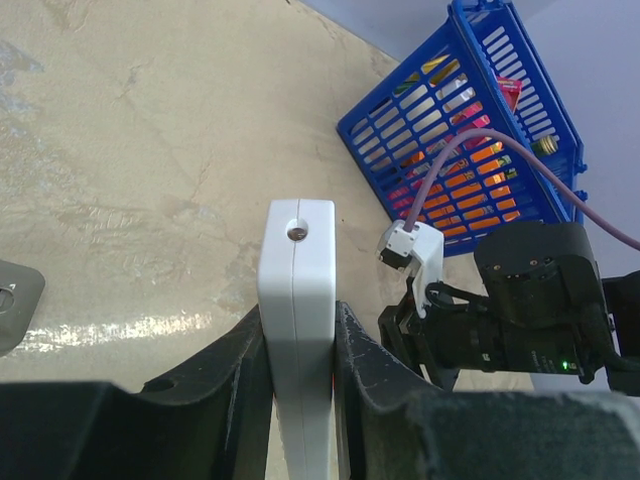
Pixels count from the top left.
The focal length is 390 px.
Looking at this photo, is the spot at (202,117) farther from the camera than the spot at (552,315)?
Yep.
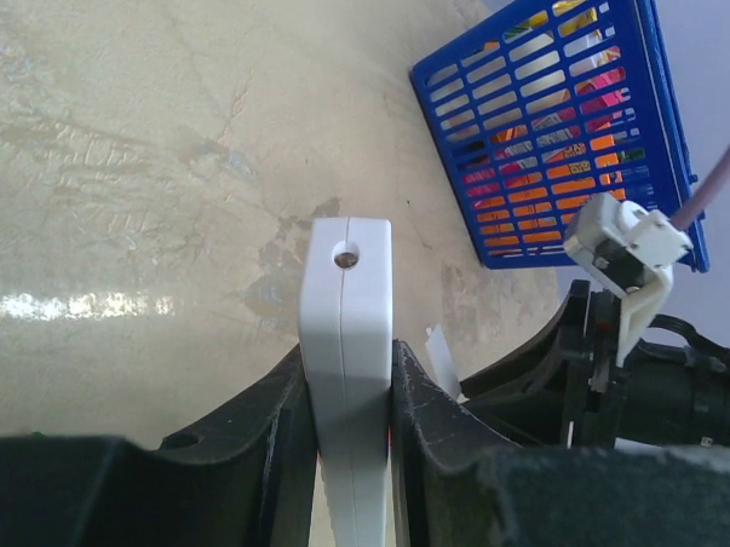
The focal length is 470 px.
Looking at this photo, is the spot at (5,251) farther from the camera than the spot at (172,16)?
Nope.
